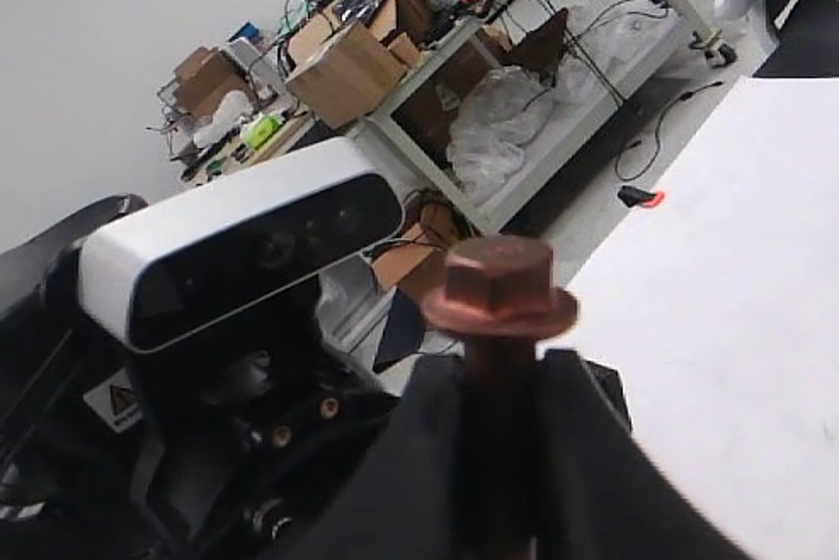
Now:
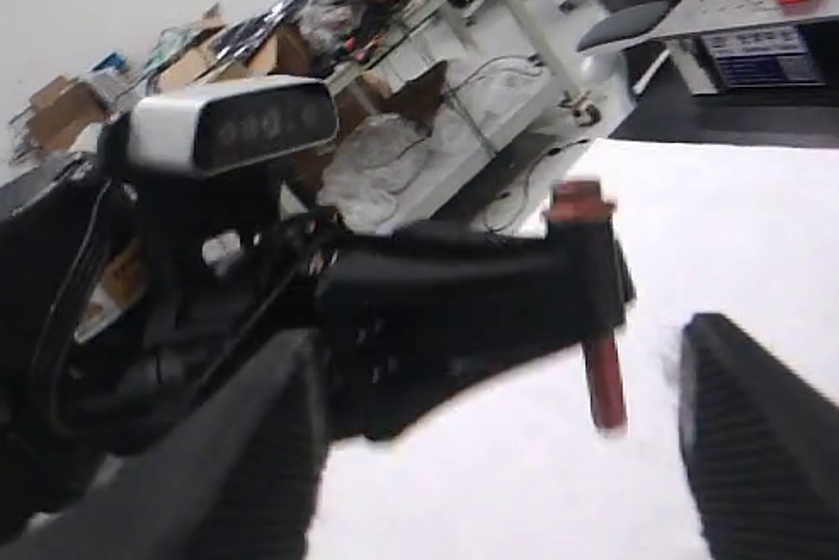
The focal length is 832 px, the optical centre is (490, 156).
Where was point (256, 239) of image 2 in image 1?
moved
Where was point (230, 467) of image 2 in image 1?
on the gripper
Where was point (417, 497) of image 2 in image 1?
hidden
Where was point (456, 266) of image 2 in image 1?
moved
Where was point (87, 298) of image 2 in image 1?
moved
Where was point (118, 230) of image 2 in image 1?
moved
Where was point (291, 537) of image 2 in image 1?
on the gripper
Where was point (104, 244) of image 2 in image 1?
moved
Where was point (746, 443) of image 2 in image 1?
on the gripper
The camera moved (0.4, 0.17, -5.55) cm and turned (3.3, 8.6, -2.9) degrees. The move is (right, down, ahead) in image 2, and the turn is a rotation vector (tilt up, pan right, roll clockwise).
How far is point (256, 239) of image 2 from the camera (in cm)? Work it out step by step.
Same point in image 1: it moved, so can't triangulate
Depth: about 27.6 cm
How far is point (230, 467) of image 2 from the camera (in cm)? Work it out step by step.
Same point in image 1: it moves with the camera, so can't triangulate
Depth: about 8.6 cm
